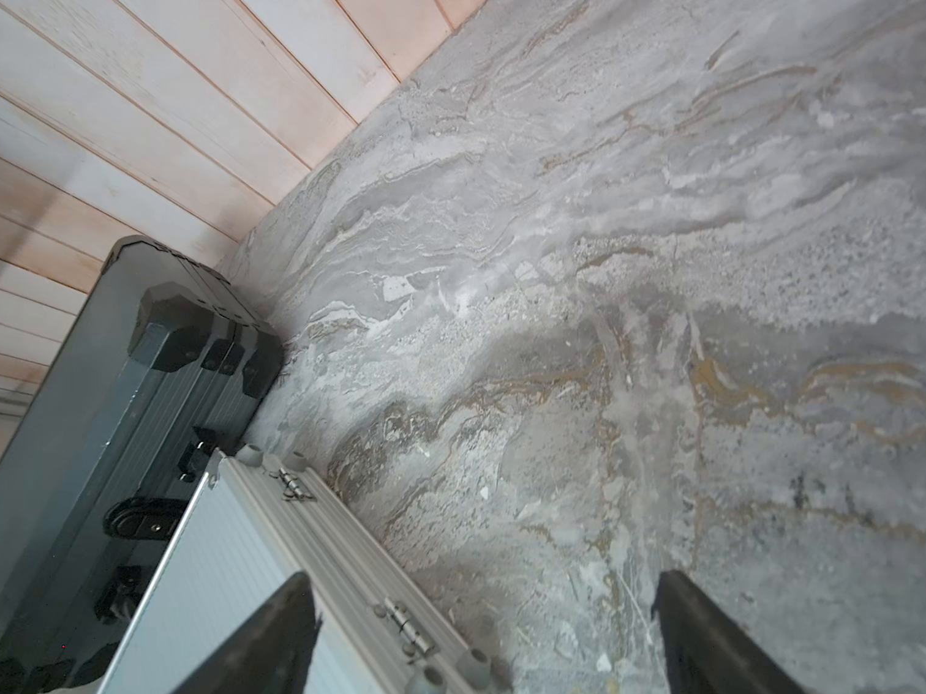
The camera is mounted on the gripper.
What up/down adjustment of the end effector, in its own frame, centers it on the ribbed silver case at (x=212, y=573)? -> Down 0.109 m
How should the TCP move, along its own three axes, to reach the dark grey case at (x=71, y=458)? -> Left 0.301 m; down 0.100 m; forward 0.168 m
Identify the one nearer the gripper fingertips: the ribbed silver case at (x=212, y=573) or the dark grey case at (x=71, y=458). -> The ribbed silver case
